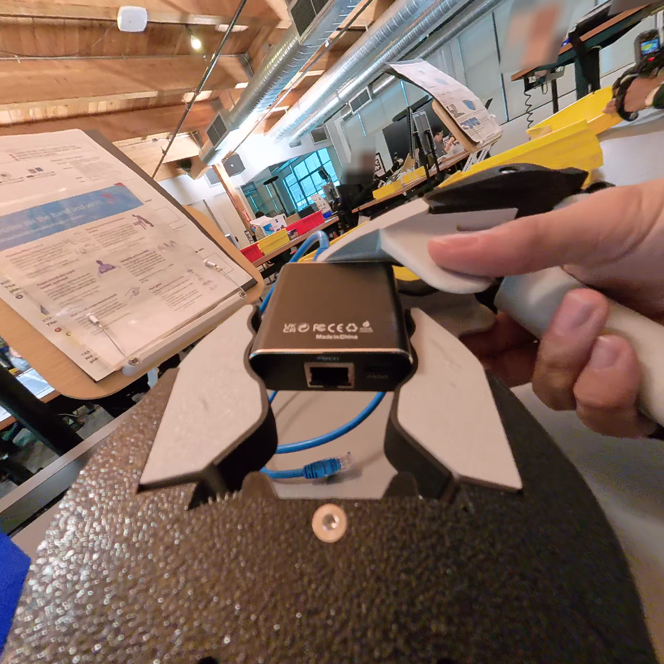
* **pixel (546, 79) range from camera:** 217.8 cm
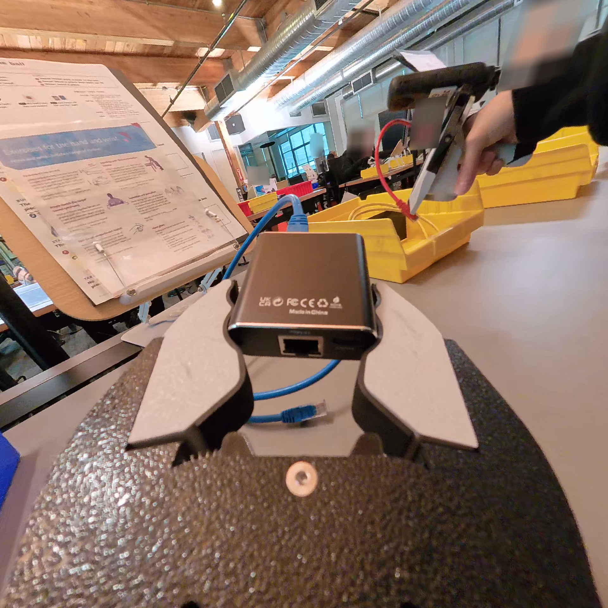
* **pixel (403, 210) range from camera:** 36.9 cm
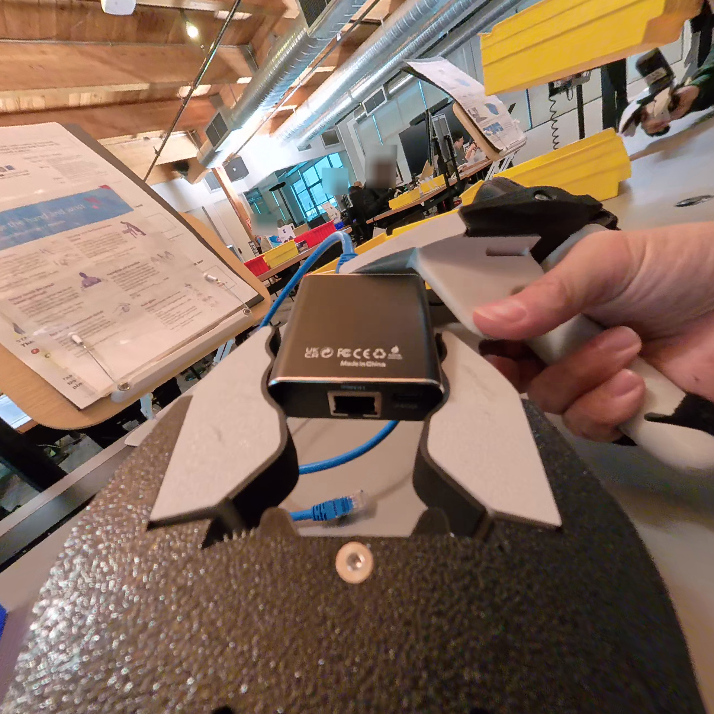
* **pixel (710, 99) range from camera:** 72.2 cm
